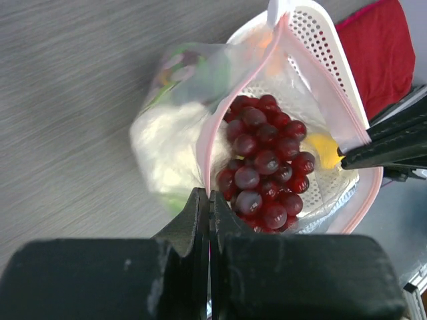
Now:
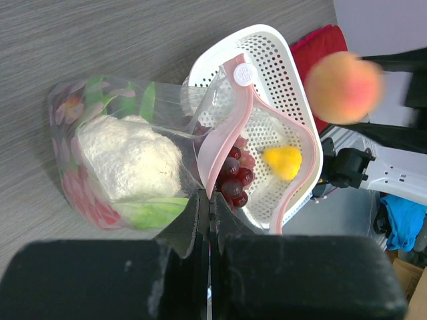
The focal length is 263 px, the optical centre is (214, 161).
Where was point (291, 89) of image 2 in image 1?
[335, 68]
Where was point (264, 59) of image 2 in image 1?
[305, 37]
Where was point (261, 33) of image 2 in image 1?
[301, 7]
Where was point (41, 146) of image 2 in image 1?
[85, 125]
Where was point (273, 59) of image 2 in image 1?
[315, 36]
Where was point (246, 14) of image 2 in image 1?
out of view
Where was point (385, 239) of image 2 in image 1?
out of view
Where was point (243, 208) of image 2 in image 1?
hidden
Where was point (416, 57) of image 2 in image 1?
out of view
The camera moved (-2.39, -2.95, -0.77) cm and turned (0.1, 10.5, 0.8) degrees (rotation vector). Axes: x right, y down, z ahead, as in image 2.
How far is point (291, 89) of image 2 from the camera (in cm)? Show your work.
In image 1: (335, 68)
Lens distortion: small
With the camera's turn undone = (335, 68) rotated by (-0.1, -10.5, -0.8) degrees = (279, 73)
Disparity in y = 73 − 89 = -16 px
Pixels from centre = 73 − 161 = -88 px
Depth = (focal length × move down − pixels from centre × move ahead) / disparity = (263 × (-2.95) − (-88) × (-0.77)) / (-16) = (-775.85 − 67.76) / (-16) = -843.61 / (-16) = 52.7 cm
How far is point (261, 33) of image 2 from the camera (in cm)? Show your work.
In image 1: (301, 7)
Lens distortion: small
With the camera's turn undone = (301, 7) rotated by (-0.1, -10.5, -0.8) degrees = (248, 13)
Disparity in y = 13 − 33 = -20 px
Pixels from centre = 13 − 161 = -148 px
Depth = (focal length × move down − pixels from centre × move ahead) / disparity = (263 × (-2.95) − (-148) × (-0.77)) / (-20) = (-775.85 − 113.96) / (-20) = -889.81 / (-20) = 44.5 cm
